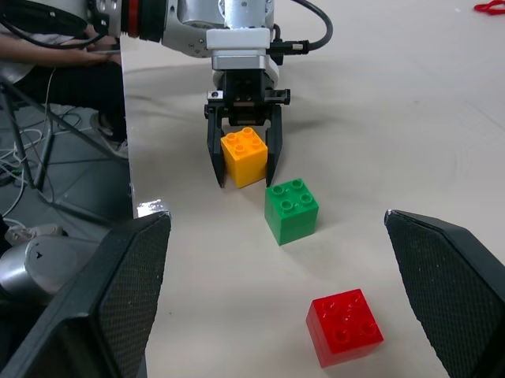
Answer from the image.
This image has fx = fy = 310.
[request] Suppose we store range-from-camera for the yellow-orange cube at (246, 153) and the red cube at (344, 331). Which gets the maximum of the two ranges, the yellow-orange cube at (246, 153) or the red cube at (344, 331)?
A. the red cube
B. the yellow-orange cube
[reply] B
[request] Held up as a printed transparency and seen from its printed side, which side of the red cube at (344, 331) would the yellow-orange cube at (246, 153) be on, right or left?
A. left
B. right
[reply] A
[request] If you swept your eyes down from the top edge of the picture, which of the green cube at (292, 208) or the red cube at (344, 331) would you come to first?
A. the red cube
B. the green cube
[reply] B
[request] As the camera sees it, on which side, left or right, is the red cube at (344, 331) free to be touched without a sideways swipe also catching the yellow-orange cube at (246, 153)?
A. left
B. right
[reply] B
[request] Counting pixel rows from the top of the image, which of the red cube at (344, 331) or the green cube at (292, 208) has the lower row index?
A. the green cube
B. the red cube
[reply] A
